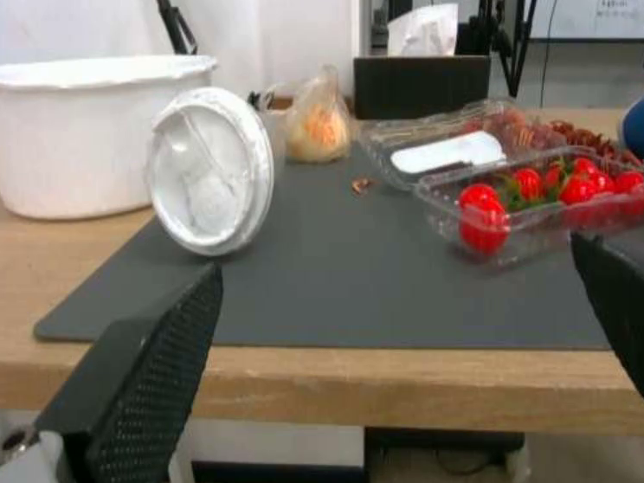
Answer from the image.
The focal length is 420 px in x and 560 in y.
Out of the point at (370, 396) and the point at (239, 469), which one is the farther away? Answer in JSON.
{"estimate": "point at (239, 469)"}
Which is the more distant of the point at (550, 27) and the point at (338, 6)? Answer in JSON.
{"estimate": "point at (550, 27)"}
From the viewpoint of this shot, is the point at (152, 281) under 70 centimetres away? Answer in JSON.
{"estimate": true}
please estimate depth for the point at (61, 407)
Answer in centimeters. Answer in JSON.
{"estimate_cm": 7.5}
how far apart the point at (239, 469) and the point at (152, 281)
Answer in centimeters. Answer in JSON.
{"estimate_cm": 98.6}
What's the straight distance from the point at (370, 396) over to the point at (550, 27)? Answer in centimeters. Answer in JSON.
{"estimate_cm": 266.9}
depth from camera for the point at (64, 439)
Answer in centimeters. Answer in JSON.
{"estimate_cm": 6.9}
